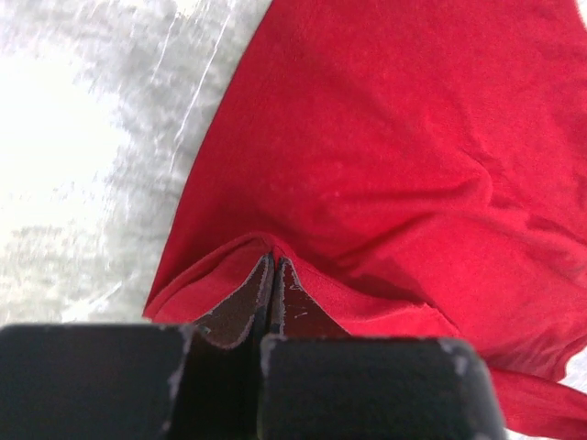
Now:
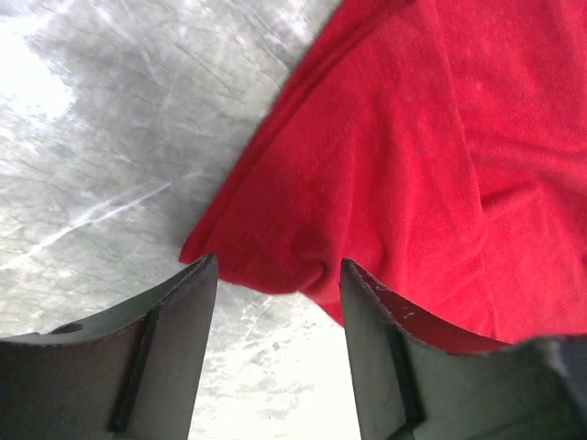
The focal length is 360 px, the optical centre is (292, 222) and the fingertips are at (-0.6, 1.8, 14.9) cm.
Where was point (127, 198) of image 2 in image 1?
[95, 298]
